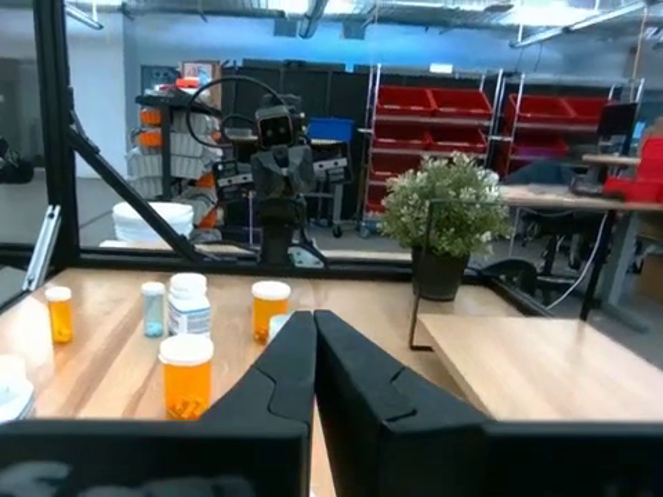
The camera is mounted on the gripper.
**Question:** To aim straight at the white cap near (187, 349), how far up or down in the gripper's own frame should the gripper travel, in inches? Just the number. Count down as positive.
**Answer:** 6.1

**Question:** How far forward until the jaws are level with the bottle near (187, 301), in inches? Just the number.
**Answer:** 13.2

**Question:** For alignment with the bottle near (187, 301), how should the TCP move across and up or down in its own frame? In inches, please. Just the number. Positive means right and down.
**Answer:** -3.8, 6.5

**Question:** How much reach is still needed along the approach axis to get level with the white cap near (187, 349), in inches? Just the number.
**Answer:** 9.0

